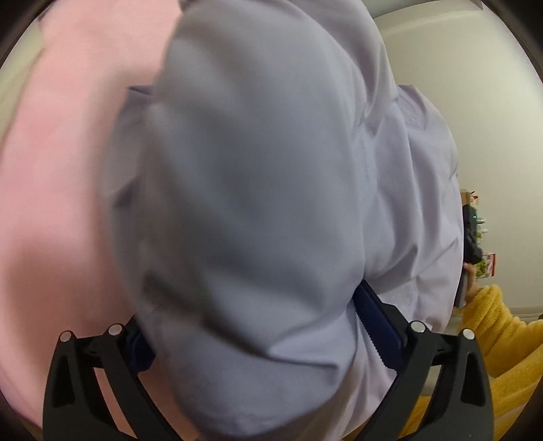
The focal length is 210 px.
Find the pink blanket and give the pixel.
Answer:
(58, 170)

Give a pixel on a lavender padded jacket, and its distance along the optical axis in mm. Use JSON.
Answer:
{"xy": [265, 190], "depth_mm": 63}

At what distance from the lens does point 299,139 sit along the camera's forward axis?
6.1cm

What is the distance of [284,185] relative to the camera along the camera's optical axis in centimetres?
6.3

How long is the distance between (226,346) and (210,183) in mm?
57

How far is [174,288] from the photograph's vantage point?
6.7 centimetres

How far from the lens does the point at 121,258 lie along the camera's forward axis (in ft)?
0.24

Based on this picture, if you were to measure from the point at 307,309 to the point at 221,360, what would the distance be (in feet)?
0.12

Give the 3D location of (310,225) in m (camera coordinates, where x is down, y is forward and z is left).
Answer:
(-0.001, 0.068, -0.014)

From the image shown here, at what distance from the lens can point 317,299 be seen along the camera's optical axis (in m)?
0.07

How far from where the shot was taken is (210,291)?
6.4cm

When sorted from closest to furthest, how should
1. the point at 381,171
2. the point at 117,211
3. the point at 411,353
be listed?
the point at 411,353, the point at 117,211, the point at 381,171

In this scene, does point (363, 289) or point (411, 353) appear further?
point (363, 289)

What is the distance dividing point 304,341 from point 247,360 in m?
0.02

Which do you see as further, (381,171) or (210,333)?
(381,171)

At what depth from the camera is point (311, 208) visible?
67 millimetres

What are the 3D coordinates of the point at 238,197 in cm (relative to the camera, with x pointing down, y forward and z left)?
(-0.9, 6.2, 0.9)

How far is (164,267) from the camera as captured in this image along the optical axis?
0.220 ft

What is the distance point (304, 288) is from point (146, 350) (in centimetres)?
7.1
